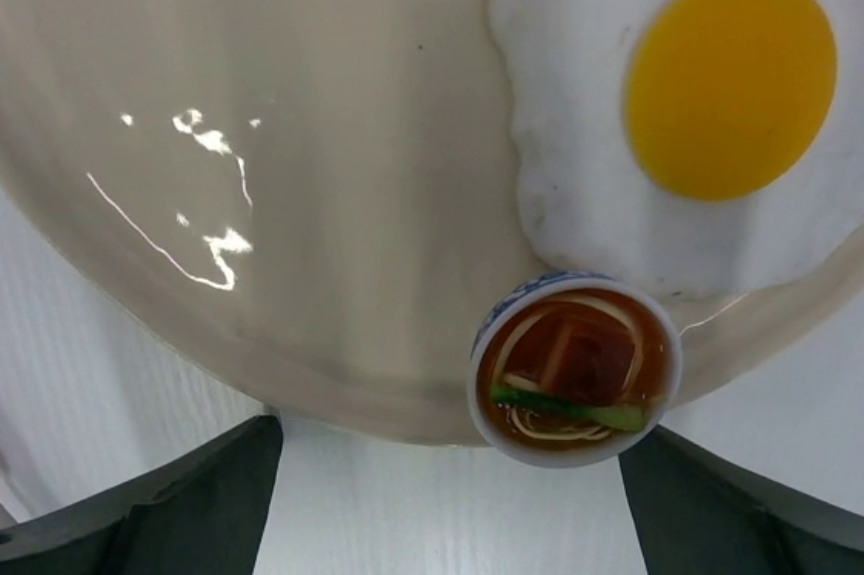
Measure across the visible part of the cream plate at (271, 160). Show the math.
Real size ≈ 10.2 cm
Edges: (25, 210), (514, 210)
Apparent size = 514 - 25 = 489 px
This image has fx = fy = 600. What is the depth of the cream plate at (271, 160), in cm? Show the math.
Depth = focal length * real size / apparent size = 600 * 10.2 / 489 = 12.5 cm
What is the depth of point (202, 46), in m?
0.110
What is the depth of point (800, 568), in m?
0.073
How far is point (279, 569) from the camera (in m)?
0.167
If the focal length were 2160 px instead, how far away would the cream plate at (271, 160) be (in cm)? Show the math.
Depth = focal length * real size / apparent size = 2160 * 10.2 / 489 = 45.1 cm
